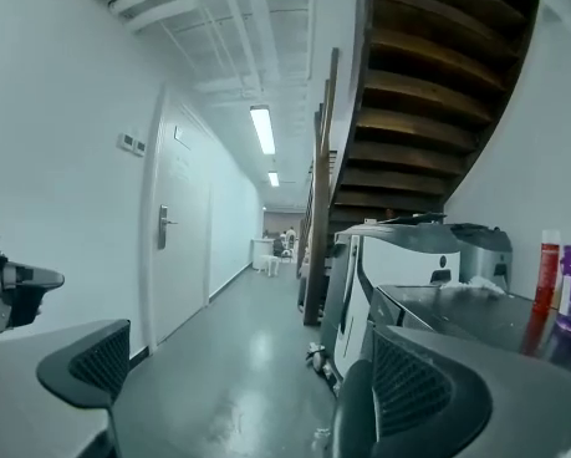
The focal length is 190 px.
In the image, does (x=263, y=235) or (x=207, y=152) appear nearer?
(x=207, y=152)

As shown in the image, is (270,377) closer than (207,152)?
Yes

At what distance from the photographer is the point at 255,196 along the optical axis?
410.4 cm

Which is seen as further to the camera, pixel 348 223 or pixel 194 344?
pixel 348 223

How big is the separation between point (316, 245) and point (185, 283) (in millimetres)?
1350

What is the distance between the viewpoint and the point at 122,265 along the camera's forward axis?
83.4cm

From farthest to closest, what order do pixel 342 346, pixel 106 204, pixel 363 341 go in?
1. pixel 342 346
2. pixel 106 204
3. pixel 363 341

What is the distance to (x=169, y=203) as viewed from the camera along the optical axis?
4.249 feet

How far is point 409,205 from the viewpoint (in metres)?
1.877

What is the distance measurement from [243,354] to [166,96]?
2.081m

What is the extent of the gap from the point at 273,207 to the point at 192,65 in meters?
3.229

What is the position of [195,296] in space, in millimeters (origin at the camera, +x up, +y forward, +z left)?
(-740, 1794, 944)

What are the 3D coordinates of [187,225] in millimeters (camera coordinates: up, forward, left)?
(33, 1577, 901)

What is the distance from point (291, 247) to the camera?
4.330 meters

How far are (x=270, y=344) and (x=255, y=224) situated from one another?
2.929 metres

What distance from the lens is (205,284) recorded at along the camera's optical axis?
2013 millimetres

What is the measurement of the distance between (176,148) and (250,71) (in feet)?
3.004

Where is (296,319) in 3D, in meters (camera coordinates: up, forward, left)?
(-1.029, 2.056, -0.154)

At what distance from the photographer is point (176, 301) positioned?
1414 mm

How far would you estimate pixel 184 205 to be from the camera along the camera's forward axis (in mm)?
1523

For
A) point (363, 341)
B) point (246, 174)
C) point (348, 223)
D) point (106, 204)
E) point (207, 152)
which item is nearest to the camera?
point (363, 341)

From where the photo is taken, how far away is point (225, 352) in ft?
4.189

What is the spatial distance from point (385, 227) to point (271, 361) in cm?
122.2
